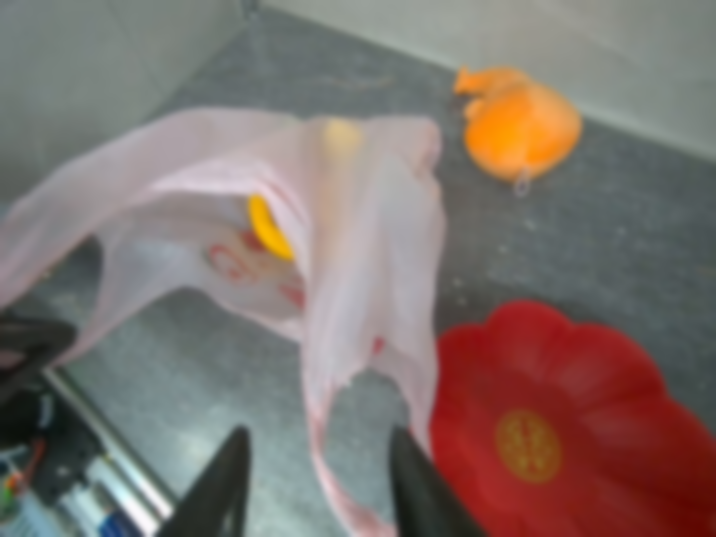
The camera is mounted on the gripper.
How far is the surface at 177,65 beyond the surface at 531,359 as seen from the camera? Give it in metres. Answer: 0.235 metres.
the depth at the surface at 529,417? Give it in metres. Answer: 0.346 metres.
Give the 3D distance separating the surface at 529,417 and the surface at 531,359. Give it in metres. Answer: 0.057 metres.
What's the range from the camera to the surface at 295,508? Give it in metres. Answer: 0.306 metres.
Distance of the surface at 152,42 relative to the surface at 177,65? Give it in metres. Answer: 0.061 metres.
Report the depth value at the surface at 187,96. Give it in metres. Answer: 0.529 metres.
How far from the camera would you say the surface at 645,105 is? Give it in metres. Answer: 0.491 metres.
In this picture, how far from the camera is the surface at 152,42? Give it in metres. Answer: 0.534 metres.
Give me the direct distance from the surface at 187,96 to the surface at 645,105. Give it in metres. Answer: 0.737 metres.
